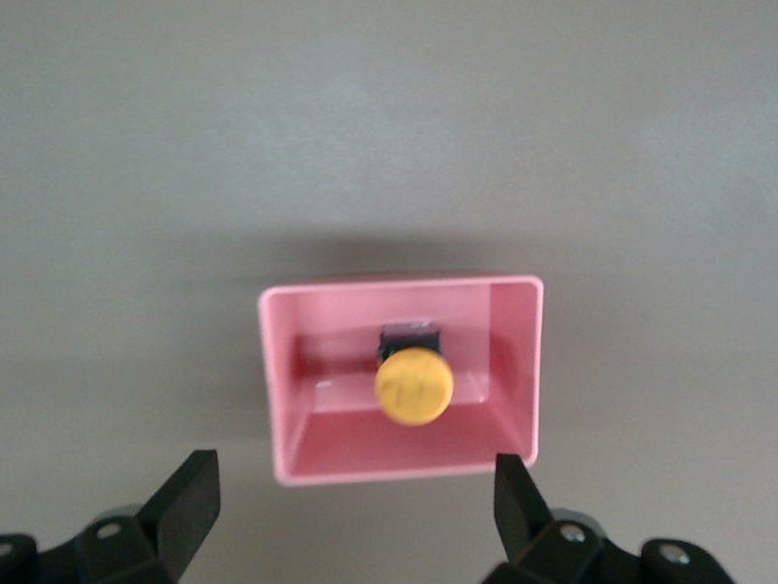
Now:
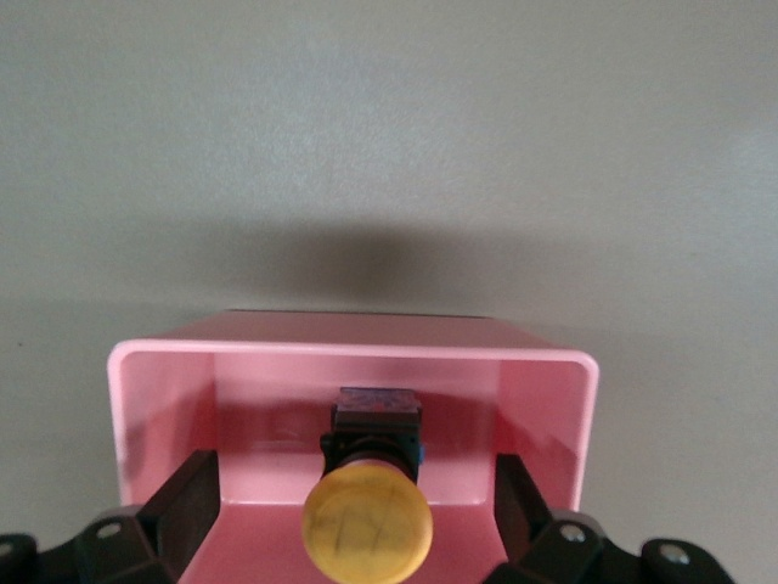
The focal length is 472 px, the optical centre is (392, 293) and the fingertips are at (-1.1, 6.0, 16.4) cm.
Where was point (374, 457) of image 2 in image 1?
[414, 350]
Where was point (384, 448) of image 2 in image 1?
[419, 345]
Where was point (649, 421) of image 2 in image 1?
[595, 336]
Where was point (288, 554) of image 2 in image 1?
[358, 434]
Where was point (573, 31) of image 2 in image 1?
[520, 73]
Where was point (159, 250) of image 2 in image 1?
[258, 241]
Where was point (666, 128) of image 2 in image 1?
[589, 132]
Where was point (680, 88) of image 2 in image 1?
[596, 104]
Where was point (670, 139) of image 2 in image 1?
[593, 139]
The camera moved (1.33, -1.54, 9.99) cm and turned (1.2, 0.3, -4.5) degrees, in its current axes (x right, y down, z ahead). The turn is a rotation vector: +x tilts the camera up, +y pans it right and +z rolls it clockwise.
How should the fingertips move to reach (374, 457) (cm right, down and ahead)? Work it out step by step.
Same point in image 1: (414, 350)
Lens distortion: small
Corrected for the turn = (414, 350) rotated by (-1.2, -0.3, 4.5) degrees = (407, 361)
Shift in y = 361 - 457 = -96 px
Pixels from centre = 361 - 293 = 68 px
Depth = (focal length * move down - pixels from centre * move ahead) / shift = (472 * (-1.54) - 68 * 9.99) / (-96) = (-726.88 - 679.32) / (-96) = -1406.2 / (-96) = 14.6 cm
Right of the camera = (x - centre x) * depth / focal length = (374 - 392) * 14.6 / 472 = -0.6 cm
Down from the camera = (y - centre y) * depth / focal length = (457 - 293) * 14.6 / 472 = 5.1 cm
Offset = (right, down, depth) - fingertips = (-0.6, 5.1, 14.6) - (-1.1, 6.0, 16.4) = (0.5, -0.9, -1.8) cm
Is that point where the fingertips would close? maybe
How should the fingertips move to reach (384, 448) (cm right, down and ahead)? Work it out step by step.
Same point in image 1: (419, 345)
Lens distortion: small
Corrected for the turn = (419, 345) rotated by (-1.2, -0.3, 4.5) degrees = (412, 357)
Shift in y = 357 - 448 = -91 px
Pixels from centre = 357 - 293 = 64 px
Depth = (focal length * move down - pixels from centre * move ahead) / shift = (472 * (-1.54) - 64 * 9.99) / (-91) = (-726.88 - 639.36) / (-91) = -1366.24 / (-91) = 15.0 cm
Right of the camera = (x - centre x) * depth / focal length = (384 - 392) * 15.0 / 472 = -0.3 cm
Down from the camera = (y - centre y) * depth / focal length = (448 - 293) * 15.0 / 472 = 4.9 cm
Offset = (right, down, depth) - fingertips = (-0.3, 4.9, 15.0) - (-1.1, 6.0, 16.4) = (0.8, -1.1, -1.4) cm
Is that point where the fingertips would close? maybe
